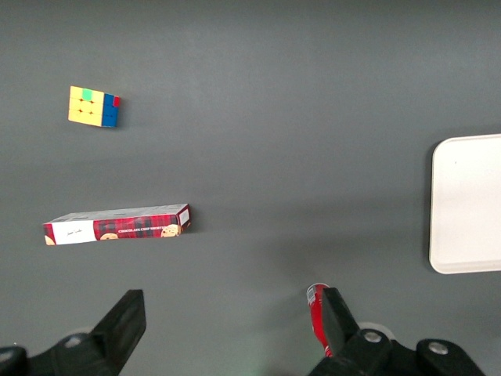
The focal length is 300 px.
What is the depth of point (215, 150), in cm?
57.0
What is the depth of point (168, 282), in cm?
62.6
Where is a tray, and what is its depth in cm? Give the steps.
Location: (470, 204)
Endpoints: (464, 137), (464, 272)
Size in the image = 272 - 137 = 135 px
Actual size: about 26.7 cm
Depth = focal length * actual size / size in the image = 300 * 26.7 / 135 = 59.3 cm
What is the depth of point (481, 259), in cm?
59.9
